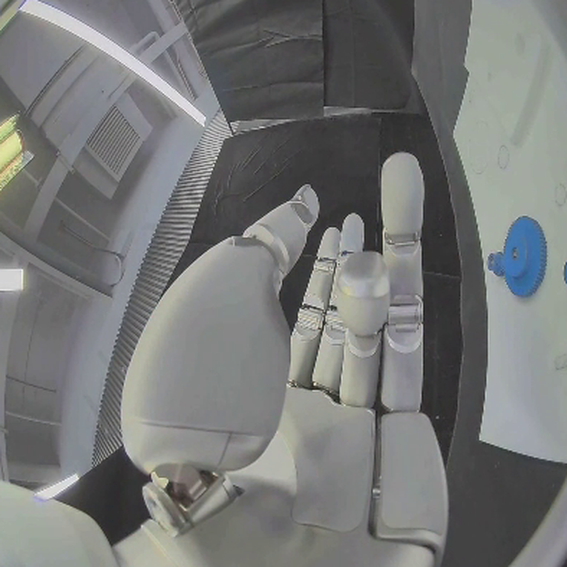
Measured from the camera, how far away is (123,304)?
3.757ft

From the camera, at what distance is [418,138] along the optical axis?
2.995 ft

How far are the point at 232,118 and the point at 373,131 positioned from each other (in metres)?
1.037

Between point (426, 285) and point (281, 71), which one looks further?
point (281, 71)

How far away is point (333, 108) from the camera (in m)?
1.190

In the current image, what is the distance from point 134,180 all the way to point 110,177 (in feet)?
0.887

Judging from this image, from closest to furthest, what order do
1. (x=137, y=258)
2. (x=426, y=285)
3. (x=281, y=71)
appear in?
(x=426, y=285), (x=281, y=71), (x=137, y=258)

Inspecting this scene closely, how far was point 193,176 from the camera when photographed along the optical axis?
1.365m

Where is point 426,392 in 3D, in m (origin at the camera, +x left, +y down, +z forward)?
(-0.530, 0.323, 0.570)

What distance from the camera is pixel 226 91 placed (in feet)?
3.636

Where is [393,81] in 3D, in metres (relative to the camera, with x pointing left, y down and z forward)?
(-0.761, -1.075, 0.918)

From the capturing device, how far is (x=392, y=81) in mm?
923

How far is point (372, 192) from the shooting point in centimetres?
87.2

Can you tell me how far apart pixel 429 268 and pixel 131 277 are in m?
1.847

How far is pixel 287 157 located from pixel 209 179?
56.1 centimetres

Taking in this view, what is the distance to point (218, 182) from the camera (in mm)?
1183

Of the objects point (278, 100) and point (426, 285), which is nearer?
point (426, 285)
